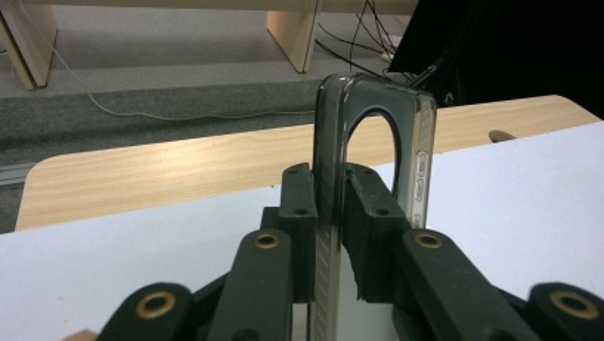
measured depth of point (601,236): 0.3 m
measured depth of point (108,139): 1.2 m
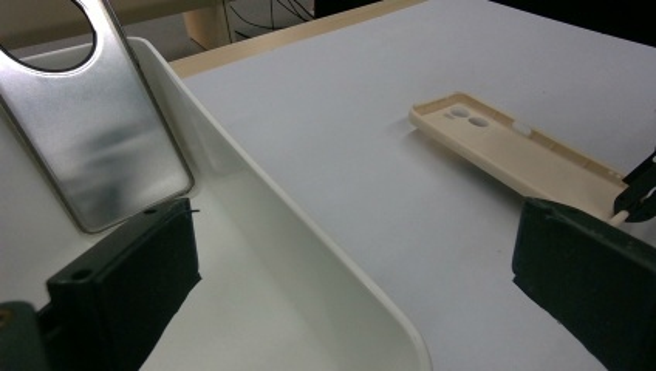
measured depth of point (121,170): 0.2 m
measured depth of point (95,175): 0.2 m
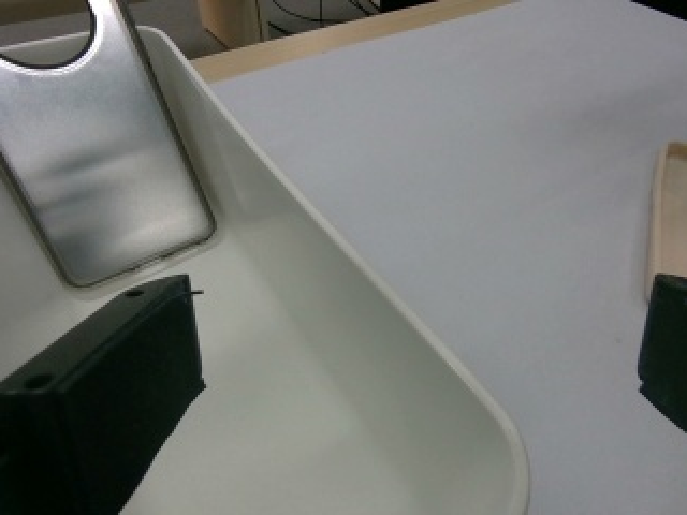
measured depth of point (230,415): 0.2 m
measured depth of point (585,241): 0.3 m
